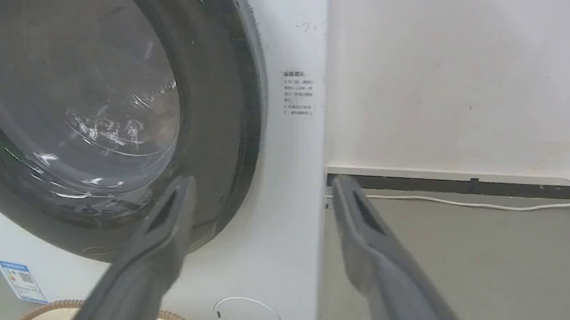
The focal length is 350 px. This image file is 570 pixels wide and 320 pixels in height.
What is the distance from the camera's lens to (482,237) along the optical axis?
2.804 ft

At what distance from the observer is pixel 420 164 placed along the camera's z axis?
0.978 metres

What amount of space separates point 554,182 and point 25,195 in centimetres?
118.4

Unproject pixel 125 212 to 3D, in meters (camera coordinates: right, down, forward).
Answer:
(-0.212, 0.070, 0.436)

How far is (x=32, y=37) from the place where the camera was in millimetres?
406

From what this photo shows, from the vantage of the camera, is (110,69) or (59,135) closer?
(110,69)

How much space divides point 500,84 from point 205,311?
2.715 ft

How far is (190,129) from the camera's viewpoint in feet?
1.154

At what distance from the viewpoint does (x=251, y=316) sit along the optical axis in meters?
0.551

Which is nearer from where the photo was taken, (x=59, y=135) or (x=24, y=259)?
(x=59, y=135)

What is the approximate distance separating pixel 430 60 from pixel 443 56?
30 millimetres

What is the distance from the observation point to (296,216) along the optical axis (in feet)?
1.428

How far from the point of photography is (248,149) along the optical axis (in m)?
0.339

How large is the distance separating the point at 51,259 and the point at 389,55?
83.7cm

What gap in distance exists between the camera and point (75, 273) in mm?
571

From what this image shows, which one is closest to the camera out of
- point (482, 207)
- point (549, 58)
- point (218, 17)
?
point (218, 17)

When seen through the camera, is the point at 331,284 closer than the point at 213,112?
No

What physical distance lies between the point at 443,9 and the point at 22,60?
0.814 meters

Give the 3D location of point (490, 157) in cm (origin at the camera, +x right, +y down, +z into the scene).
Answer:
(53.2, -0.5, 94.3)

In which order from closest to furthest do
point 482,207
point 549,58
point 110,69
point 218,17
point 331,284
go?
point 218,17 → point 110,69 → point 331,284 → point 549,58 → point 482,207

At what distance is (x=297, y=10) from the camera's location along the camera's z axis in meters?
0.321

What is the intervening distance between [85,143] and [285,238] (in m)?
0.324

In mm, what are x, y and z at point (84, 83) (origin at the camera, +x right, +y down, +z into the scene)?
(-265, -102, 434)
